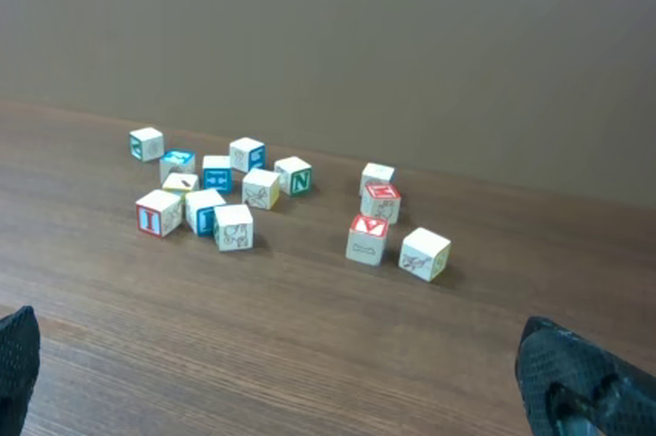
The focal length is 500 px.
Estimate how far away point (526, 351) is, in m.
0.09
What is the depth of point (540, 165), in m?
0.57
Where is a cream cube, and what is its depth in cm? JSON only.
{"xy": [425, 251], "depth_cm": 41.4}
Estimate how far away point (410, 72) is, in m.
0.57
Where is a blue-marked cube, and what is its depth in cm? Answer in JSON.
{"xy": [207, 199], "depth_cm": 46.7}
